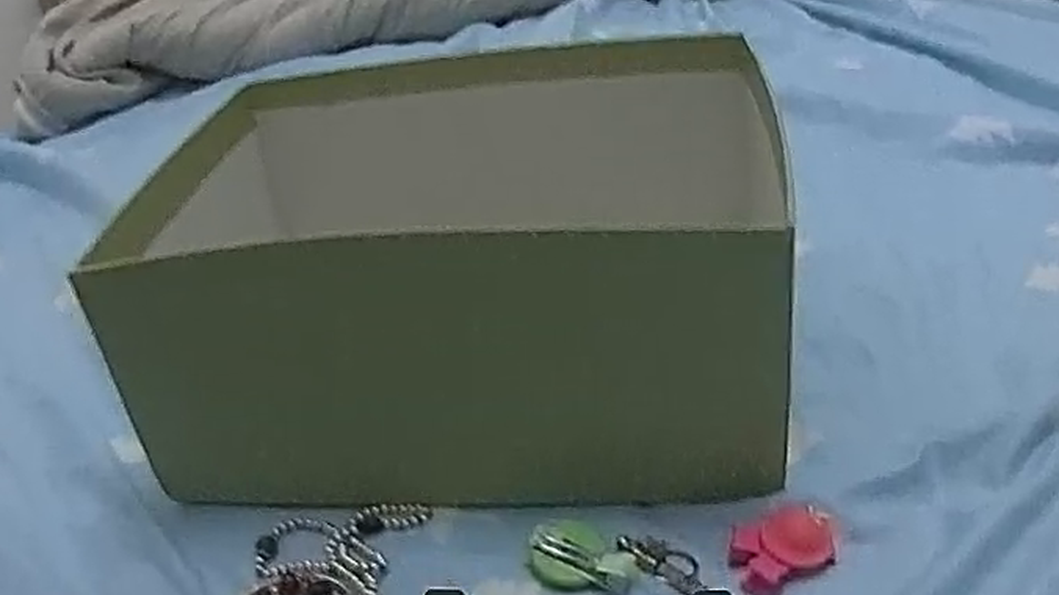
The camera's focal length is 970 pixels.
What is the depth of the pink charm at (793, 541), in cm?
31.5
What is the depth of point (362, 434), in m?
0.332
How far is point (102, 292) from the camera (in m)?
0.304
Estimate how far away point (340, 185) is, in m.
0.465
